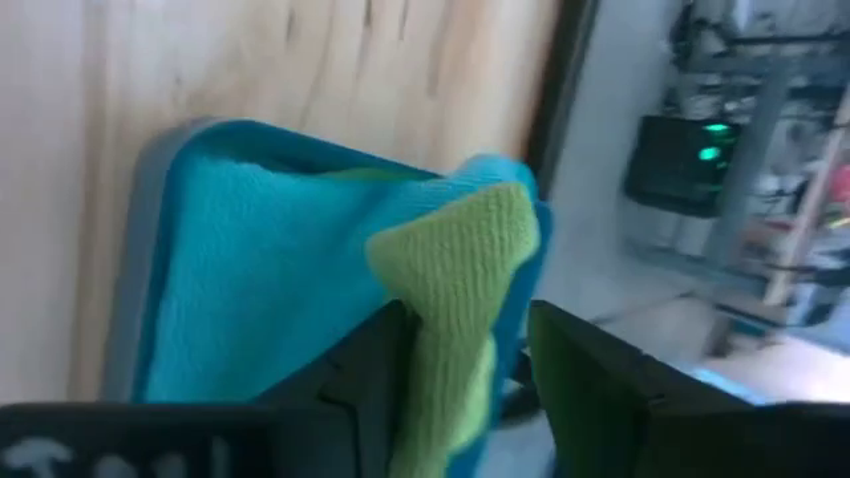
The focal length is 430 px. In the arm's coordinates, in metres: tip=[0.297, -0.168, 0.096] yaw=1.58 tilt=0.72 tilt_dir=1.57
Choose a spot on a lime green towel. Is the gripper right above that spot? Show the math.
Lime green towel: at (458, 267)
Spot straight below the gripper: (363, 257)
Offset right in the picture ≈ -0.008 m (measured in the arm's xy plane; from this camera angle, the point appears right of the landing spot)
Offset up in the picture ≈ 0.017 m (measured in the arm's xy plane; from this camera angle, the point appears below the landing spot)
Picture right, in the arm's axes = (cos(yaw), sin(yaw)) = (cos(1.58), sin(1.58)) = (-0.009, 1.000)
Picture up, in the arm's axes = (-sin(yaw), cos(yaw)) = (-1.000, -0.009)
Move = offset right × picture right + offset up × picture up = -0.008 × (-0.009, 1.000) + 0.017 × (-1.000, -0.009) = (-0.017, -0.008) m
Target = tip + move = (0.297, -0.168) + (-0.017, -0.008) = (0.280, -0.176) m
Distance to move = √((-0.017)² + (-0.008)²) = 0.019 m
Lined up (within 0.02 m)? 0.019 < 0.02, so yes
